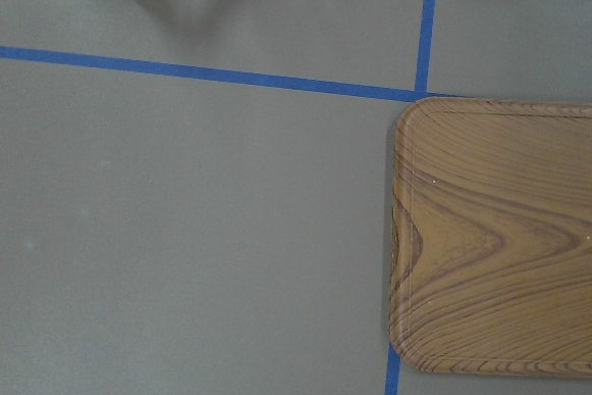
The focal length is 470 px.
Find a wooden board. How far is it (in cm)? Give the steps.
Location: (522, 213)
Opposite edges: (520, 374), (527, 103)
Span in the image = sqrt((527 - 520)^2 + (374 - 103)^2) = 271 px
True span ≈ 21.0 cm
Depth = focal length * true span / span in the image = 470 * 21.0 / 271 = 36.4 cm
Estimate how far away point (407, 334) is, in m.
0.36
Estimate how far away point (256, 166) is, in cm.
38.9
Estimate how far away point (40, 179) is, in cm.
38.8
